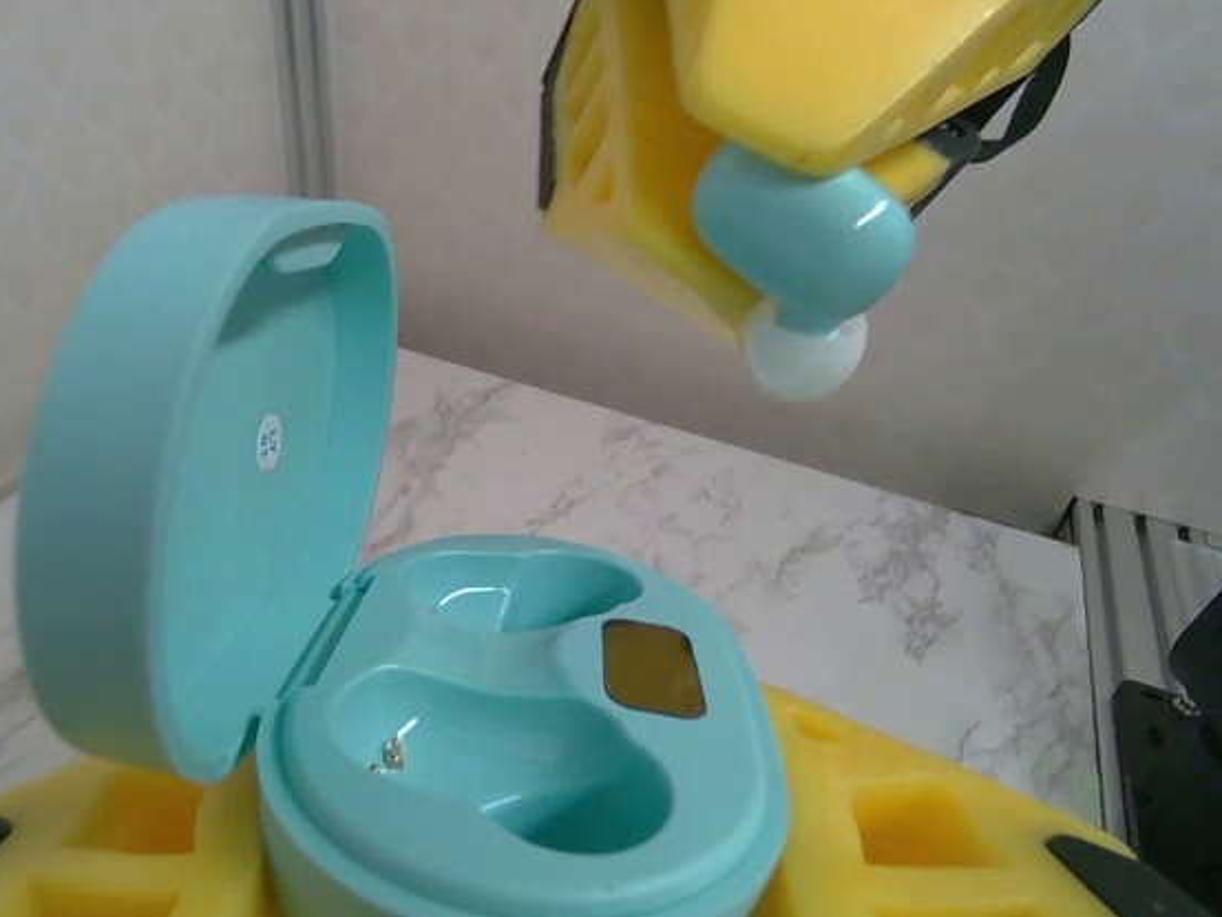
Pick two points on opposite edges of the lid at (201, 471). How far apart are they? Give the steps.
Physical span ~ 3.8 cm
Edge pixels: (129, 760), (270, 196)
Apparent span = sqrt((270 - 129)**2 + (760 - 196)**2) = 581 px
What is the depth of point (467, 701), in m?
0.068
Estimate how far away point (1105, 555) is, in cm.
62.7
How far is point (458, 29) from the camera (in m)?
0.725
